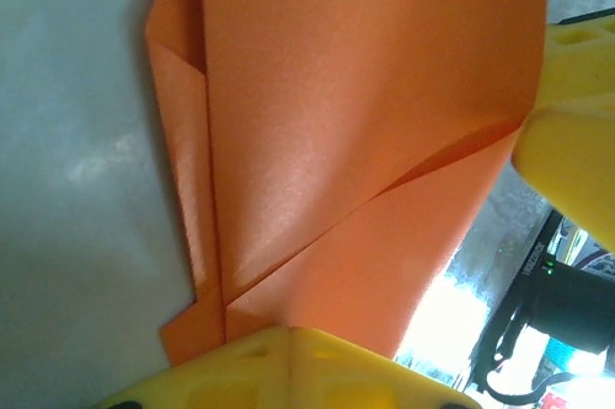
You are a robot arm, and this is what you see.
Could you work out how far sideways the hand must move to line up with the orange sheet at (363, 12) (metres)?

Right: 0.011 metres

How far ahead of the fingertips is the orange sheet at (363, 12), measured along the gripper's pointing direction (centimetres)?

1.0 centimetres

